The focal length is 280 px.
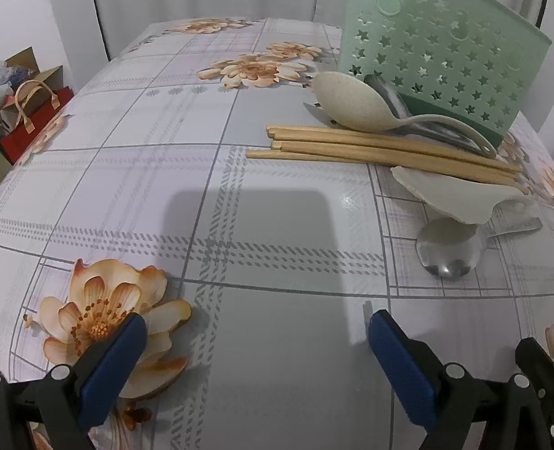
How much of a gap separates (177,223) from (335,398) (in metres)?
0.114

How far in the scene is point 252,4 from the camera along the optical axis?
873 mm

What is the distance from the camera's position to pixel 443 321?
116 mm

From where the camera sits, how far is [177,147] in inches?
6.92

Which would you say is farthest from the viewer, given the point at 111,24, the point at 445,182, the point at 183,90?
the point at 111,24

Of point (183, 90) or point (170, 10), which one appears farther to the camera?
point (170, 10)

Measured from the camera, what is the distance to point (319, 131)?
184 millimetres

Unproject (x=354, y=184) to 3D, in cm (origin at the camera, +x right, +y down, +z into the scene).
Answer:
(4.7, -2.5, 16.3)

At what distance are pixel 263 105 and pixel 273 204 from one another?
0.105m

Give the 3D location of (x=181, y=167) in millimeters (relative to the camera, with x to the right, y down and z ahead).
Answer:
(-60, -37, 164)

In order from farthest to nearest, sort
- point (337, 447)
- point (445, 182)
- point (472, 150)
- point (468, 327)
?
point (472, 150), point (445, 182), point (468, 327), point (337, 447)

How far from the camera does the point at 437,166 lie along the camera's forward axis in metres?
0.174

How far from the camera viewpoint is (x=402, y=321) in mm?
116

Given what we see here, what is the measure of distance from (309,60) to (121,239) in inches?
10.83

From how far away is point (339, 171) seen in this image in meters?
0.169

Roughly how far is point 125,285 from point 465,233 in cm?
19.7

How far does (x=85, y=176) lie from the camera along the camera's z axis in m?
0.159

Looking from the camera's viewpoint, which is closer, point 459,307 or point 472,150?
point 459,307

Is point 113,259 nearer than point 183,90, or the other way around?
point 113,259

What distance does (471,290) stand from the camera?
0.413ft

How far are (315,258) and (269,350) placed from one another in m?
0.050

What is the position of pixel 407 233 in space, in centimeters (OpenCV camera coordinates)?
(7.5, 0.4, 14.5)

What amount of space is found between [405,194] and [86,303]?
193 millimetres
